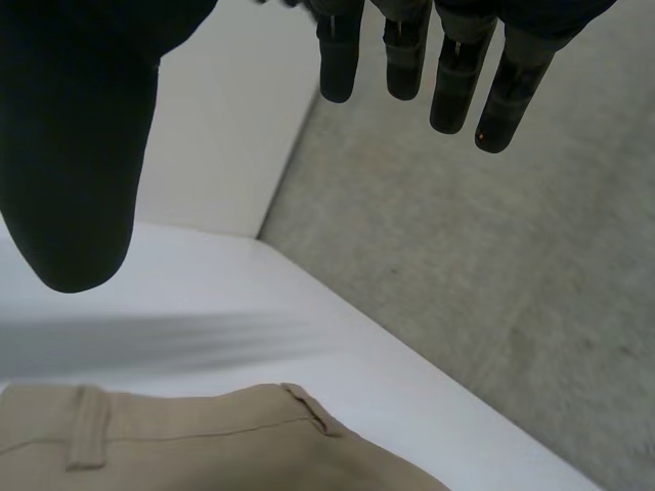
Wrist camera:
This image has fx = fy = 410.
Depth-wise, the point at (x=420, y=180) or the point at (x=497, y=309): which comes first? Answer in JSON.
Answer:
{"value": "point at (x=497, y=309)"}
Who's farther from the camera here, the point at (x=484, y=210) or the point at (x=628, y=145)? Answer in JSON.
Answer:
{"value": "point at (x=484, y=210)"}
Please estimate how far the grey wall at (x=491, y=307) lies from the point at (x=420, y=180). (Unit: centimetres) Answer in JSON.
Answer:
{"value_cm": 24.9}
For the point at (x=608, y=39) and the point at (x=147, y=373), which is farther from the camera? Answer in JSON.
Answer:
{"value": "point at (x=608, y=39)"}
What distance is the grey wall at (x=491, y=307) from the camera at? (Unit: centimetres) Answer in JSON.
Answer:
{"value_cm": 61.8}
